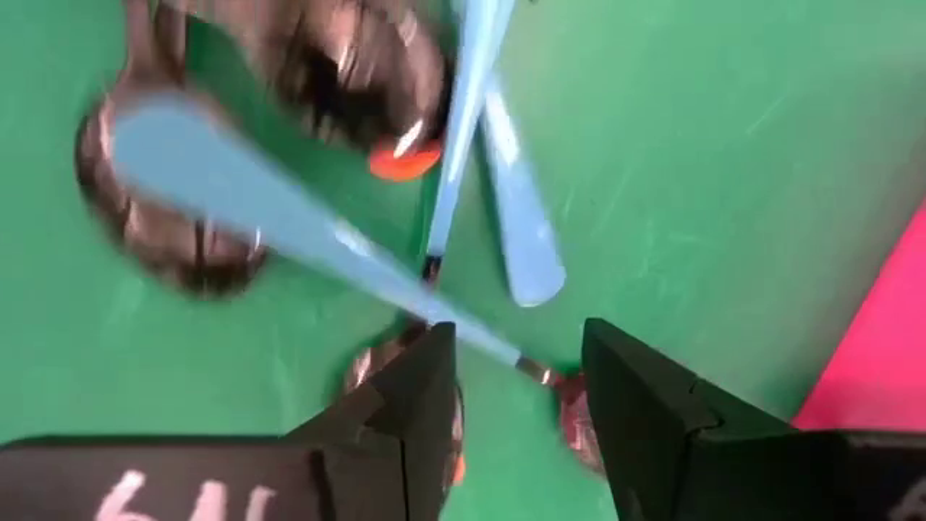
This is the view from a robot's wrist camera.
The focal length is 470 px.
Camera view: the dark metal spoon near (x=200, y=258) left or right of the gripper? Left
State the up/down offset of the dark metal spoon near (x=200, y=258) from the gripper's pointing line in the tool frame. 1.7 cm up
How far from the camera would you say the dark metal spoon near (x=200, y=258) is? About 11.3 cm
